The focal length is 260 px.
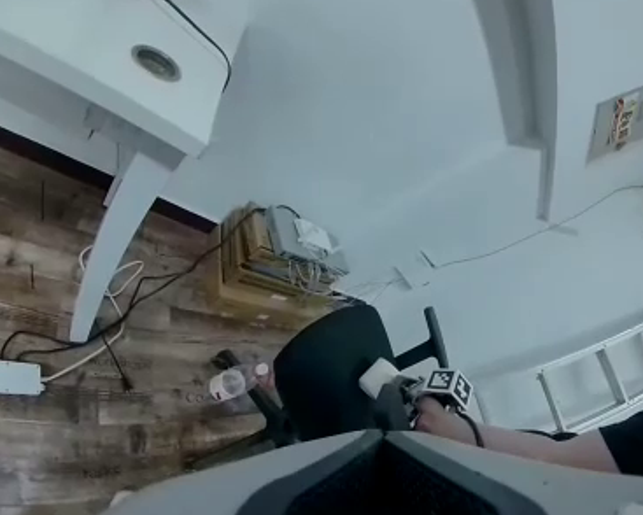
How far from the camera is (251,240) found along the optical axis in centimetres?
96.7

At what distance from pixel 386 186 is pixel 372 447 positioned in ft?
3.75

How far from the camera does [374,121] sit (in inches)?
34.85

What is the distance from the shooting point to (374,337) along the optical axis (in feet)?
2.63

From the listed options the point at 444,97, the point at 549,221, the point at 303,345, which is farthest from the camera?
the point at 549,221

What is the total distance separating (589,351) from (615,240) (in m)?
0.74

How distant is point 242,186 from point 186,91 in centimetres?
76.5

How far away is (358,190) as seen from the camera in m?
1.13

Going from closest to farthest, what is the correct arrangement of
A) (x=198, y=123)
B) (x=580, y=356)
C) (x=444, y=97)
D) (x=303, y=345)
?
(x=198, y=123), (x=303, y=345), (x=444, y=97), (x=580, y=356)

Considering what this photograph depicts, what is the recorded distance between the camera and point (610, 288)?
96.8 cm

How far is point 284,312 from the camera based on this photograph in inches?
47.29

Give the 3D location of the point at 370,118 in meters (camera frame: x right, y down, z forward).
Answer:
(0.152, -0.482, 0.871)

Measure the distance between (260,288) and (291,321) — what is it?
28.8 centimetres

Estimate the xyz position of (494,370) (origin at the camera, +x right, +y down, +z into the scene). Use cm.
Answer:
(100.8, 65.0, 124.4)

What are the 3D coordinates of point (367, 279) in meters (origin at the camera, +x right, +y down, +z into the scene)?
(0.278, 0.132, 1.613)

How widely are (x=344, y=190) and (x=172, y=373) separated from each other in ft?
3.06

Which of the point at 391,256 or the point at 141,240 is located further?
the point at 391,256

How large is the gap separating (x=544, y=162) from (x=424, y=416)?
126.7 centimetres

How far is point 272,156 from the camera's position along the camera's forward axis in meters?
0.95

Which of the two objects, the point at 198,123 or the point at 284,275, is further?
the point at 284,275

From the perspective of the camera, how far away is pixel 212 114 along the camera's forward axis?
306mm

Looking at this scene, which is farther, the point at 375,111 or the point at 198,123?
the point at 375,111

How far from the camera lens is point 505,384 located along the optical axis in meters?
1.16
